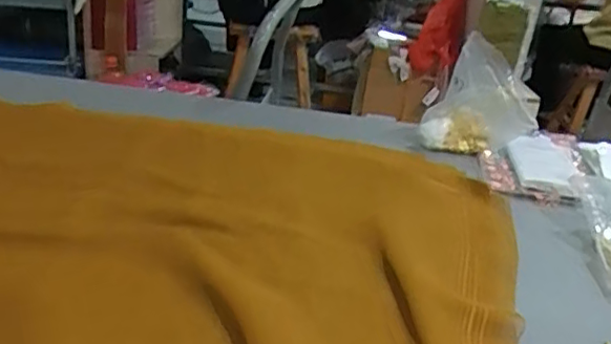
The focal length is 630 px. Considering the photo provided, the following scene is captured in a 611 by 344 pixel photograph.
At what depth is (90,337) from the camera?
0.607m

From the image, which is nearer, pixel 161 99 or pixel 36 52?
pixel 161 99

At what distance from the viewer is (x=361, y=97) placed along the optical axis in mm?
2784

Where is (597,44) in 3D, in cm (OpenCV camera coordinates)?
(109.4, -47.7, 235.6)

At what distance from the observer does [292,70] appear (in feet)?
9.223

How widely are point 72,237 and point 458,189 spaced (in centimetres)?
53.6

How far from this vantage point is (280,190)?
0.894 meters

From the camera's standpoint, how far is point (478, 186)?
3.123 feet

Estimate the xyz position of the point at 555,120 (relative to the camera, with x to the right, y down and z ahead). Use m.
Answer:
(1.079, -0.224, 2.715)

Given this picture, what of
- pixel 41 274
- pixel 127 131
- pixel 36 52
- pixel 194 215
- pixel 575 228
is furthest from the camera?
pixel 36 52

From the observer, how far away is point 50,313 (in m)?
0.615

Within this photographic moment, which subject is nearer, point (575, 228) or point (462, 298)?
point (462, 298)

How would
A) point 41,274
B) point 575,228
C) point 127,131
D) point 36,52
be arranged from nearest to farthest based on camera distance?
point 41,274 → point 575,228 → point 127,131 → point 36,52

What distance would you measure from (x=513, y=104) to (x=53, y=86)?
822 mm

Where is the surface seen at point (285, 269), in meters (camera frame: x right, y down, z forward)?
(-0.022, 0.105, 0.679)

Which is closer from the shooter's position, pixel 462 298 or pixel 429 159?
pixel 462 298

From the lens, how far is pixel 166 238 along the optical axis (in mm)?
703

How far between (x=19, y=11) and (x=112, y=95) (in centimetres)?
161.8

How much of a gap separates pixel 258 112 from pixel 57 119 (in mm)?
394

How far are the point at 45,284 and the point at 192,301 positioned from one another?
14.9 centimetres

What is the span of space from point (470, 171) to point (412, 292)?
39.4 centimetres

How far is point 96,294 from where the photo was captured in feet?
2.087

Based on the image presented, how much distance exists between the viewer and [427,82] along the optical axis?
8.851 feet
